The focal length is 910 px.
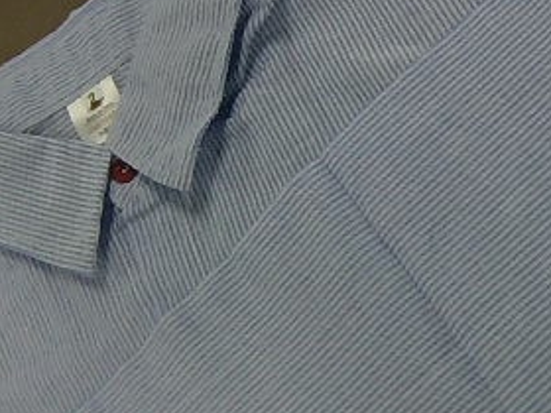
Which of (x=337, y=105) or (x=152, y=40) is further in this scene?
(x=152, y=40)

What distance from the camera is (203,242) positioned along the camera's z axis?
0.376m

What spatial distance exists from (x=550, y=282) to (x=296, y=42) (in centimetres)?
14.4

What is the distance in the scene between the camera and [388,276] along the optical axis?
33.3 cm

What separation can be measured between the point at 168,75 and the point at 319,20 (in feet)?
0.218

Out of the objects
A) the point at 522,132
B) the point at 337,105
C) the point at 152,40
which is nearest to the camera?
the point at 522,132

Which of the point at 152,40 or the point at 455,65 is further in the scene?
the point at 152,40

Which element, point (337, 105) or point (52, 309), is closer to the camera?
point (337, 105)

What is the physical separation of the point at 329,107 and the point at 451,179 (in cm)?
6.2

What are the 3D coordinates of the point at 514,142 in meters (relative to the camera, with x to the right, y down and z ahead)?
(0.086, -0.023, 0.320)

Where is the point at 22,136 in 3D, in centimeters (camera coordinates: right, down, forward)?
(-10.9, -3.1, 41.8)

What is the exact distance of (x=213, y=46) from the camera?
1.233 ft

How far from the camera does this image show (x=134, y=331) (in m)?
0.382

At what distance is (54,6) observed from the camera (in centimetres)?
43.0

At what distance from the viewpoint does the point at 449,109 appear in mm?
333

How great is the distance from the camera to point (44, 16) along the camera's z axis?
16.97 inches

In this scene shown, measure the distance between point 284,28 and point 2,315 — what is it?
0.570 ft

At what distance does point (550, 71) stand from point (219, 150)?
0.458ft

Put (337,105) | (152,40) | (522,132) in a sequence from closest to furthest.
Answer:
(522,132), (337,105), (152,40)

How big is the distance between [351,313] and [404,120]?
0.075 meters

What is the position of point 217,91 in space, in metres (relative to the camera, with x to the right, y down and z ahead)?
(-0.023, -0.046, 0.373)

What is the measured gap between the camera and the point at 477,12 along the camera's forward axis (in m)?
0.336

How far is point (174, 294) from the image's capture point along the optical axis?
0.376 meters
